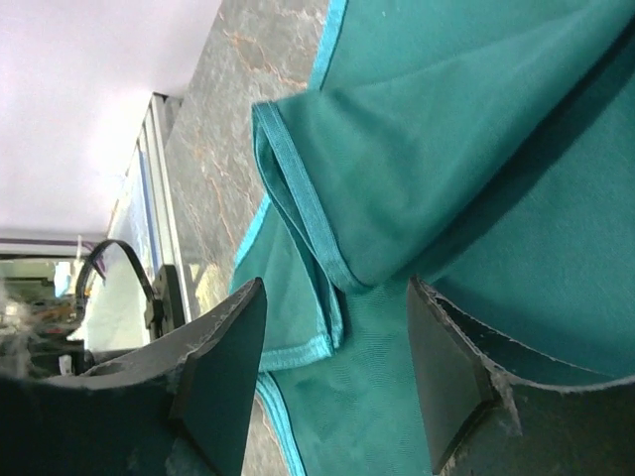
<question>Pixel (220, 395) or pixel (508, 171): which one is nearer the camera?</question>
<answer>Pixel (220, 395)</answer>
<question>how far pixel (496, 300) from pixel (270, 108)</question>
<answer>~12.0 cm</answer>
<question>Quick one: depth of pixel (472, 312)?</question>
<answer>~13.9 cm</answer>
